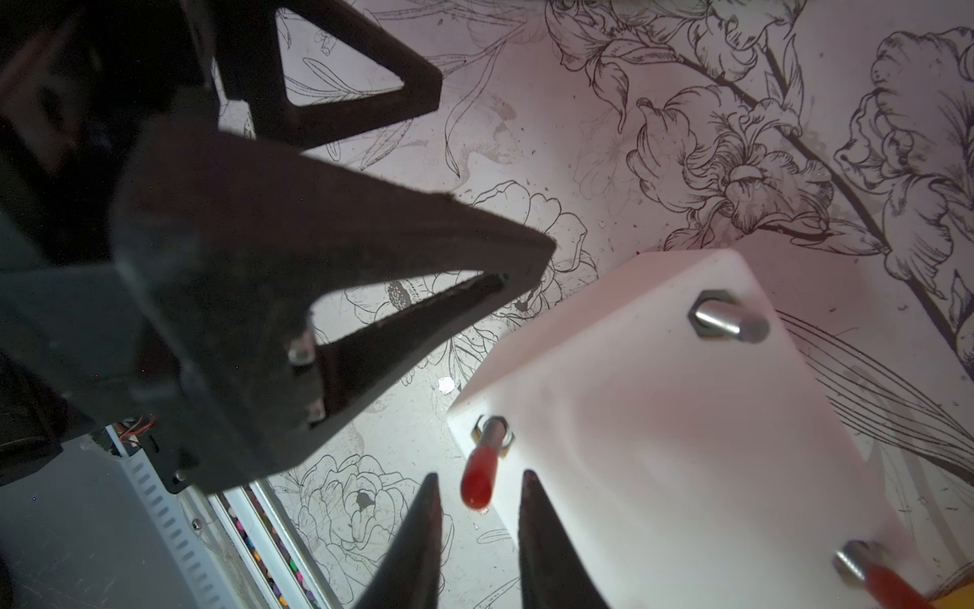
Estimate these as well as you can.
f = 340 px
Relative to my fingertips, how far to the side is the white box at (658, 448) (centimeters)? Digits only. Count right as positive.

5.6

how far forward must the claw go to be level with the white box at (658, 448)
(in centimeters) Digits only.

1.5

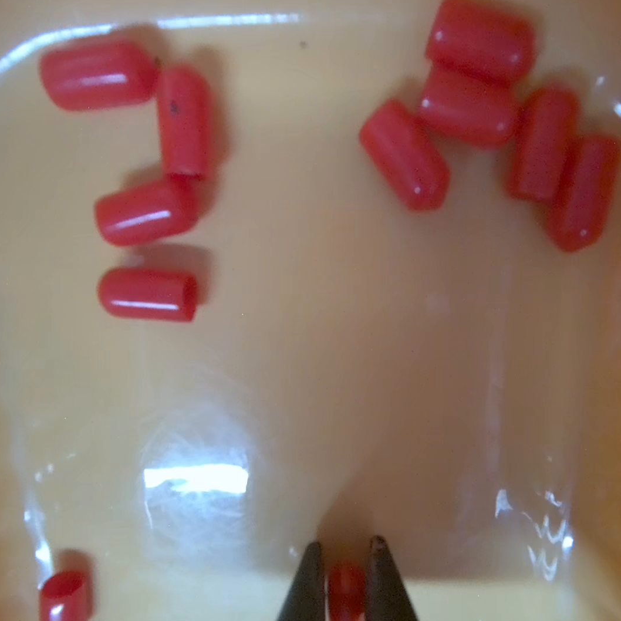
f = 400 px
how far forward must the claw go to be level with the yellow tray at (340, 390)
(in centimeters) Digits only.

1.1

